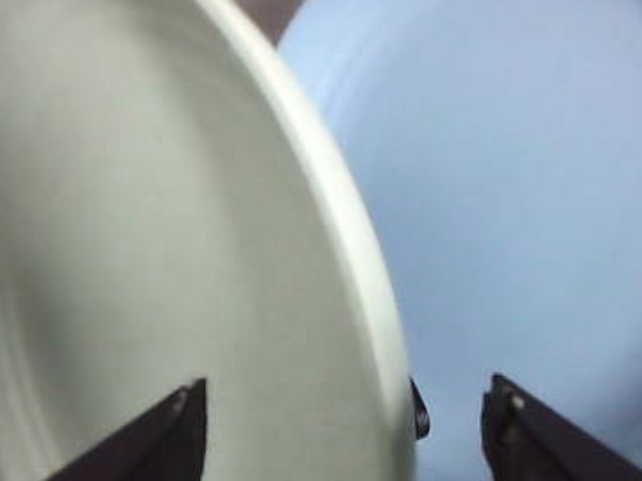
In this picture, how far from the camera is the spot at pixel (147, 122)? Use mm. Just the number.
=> 184
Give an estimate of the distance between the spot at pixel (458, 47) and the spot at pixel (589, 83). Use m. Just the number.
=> 0.048
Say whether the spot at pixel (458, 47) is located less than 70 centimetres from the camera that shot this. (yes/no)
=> Yes.
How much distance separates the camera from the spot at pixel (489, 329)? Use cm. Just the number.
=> 27.7
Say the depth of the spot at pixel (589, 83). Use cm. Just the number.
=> 25.5
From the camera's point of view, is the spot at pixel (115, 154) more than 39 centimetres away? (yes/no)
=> No.
